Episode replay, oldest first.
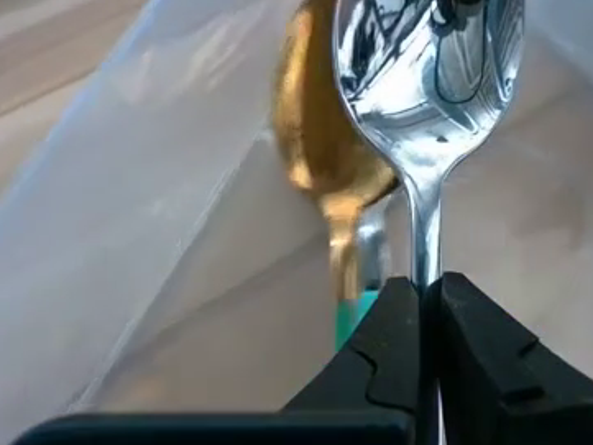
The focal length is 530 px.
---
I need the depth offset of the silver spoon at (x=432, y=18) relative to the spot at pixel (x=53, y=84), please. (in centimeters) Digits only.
-8.0
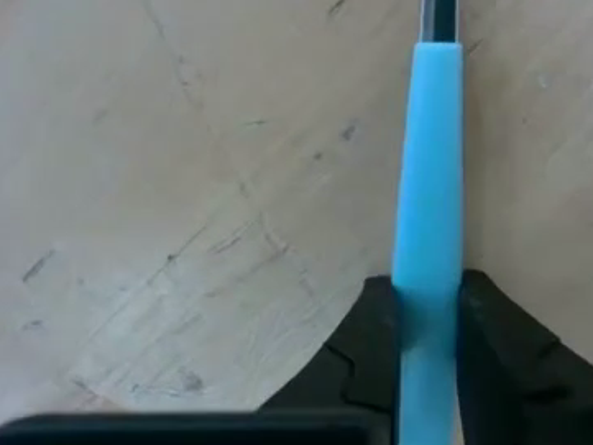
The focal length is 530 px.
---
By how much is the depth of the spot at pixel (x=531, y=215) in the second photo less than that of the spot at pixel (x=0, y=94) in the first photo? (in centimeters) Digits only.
9.2
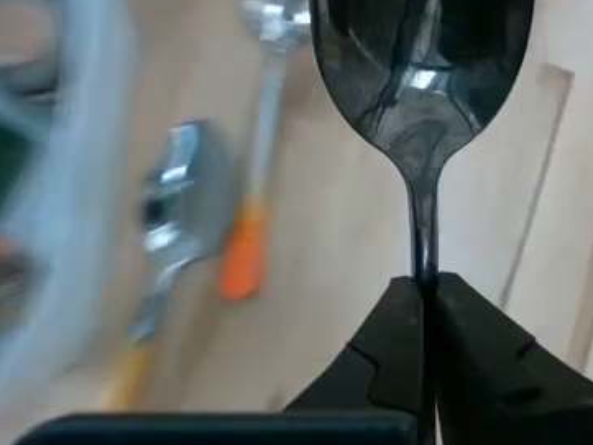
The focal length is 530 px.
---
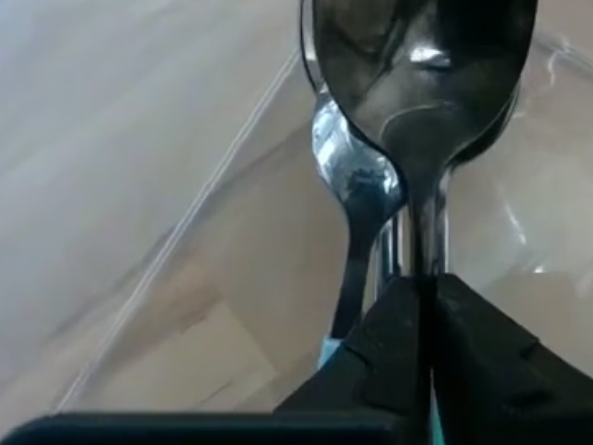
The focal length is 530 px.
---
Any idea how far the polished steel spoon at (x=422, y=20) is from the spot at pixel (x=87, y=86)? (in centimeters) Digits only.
9.6
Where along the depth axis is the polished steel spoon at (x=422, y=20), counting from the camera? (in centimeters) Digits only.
9.5
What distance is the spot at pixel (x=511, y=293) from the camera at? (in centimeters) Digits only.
13.6
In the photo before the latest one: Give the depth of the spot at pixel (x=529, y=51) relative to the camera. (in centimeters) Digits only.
24.6
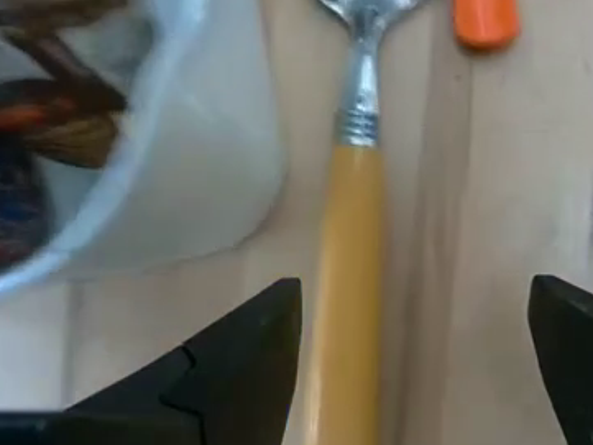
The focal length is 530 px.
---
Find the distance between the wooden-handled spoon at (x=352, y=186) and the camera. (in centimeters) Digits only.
13.4
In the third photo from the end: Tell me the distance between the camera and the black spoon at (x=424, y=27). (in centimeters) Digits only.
9.6
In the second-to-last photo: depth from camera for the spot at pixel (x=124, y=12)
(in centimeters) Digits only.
15.0
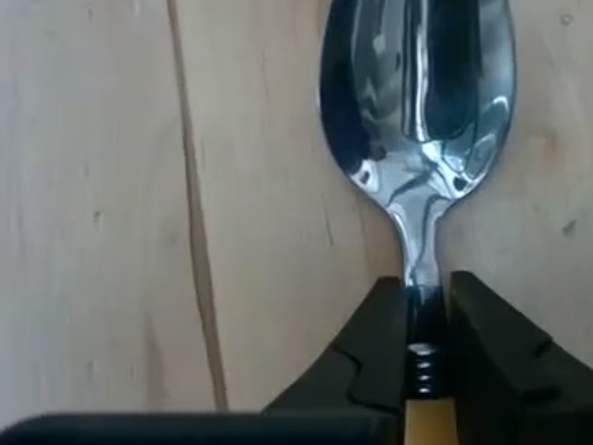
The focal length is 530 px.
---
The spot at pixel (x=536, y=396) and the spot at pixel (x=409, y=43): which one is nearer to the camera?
spot at pixel (x=536, y=396)
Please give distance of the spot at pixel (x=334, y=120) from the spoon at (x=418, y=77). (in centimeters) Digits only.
1.7
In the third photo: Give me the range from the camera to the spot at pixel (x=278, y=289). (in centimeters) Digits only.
24.1
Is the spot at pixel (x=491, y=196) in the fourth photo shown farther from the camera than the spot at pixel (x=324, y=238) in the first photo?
no
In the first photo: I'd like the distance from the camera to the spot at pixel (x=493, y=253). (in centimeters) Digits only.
17.1
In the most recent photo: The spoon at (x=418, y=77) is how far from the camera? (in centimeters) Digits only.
9.5
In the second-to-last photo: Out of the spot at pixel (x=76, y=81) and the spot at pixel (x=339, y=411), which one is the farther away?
spot at pixel (x=339, y=411)
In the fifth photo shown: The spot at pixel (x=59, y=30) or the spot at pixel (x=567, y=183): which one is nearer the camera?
spot at pixel (x=59, y=30)
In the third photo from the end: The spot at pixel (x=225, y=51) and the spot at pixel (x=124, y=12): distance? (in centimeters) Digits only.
3.0
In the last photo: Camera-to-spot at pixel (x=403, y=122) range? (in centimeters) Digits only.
9.6
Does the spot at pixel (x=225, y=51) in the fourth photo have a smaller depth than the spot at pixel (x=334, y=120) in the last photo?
no
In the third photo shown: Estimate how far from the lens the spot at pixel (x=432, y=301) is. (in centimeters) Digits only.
9.2
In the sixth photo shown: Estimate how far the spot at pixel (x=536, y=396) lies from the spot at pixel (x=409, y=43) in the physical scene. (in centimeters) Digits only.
6.5
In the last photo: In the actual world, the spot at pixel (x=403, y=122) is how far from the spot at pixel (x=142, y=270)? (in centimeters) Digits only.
5.6
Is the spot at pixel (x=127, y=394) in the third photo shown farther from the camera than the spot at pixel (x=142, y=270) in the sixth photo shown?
yes
